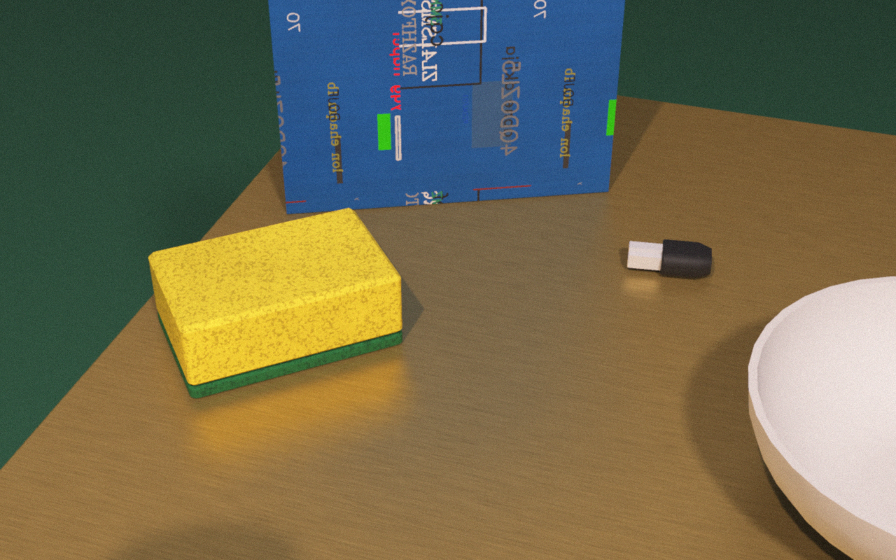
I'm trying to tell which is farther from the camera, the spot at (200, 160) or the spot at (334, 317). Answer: the spot at (200, 160)
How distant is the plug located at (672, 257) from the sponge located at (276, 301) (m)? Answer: 0.181 m
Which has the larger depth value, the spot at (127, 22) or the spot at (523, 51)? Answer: the spot at (127, 22)
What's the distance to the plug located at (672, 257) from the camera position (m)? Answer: 0.561 m
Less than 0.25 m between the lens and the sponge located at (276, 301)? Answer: no
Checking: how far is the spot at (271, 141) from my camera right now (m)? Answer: 1.984 m
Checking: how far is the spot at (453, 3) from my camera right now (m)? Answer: 0.558 m
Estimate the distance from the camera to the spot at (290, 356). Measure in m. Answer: 0.506 m
